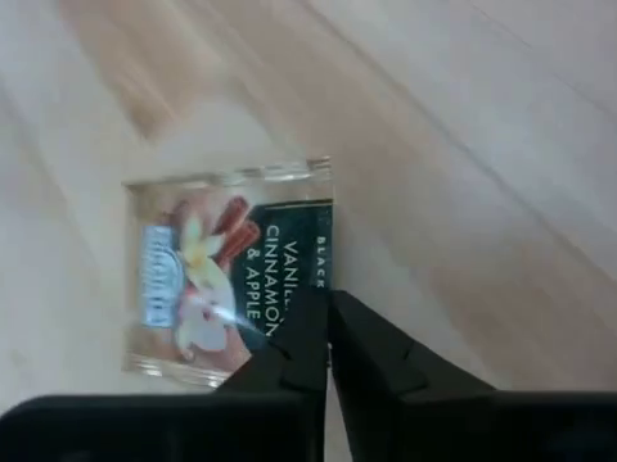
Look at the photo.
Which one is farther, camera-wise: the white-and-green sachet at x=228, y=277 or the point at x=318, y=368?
the white-and-green sachet at x=228, y=277
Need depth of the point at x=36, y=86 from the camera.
18.1 centimeters
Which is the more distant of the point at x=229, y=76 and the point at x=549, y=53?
the point at x=229, y=76
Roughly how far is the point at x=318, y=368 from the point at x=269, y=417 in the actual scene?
3.2 centimeters
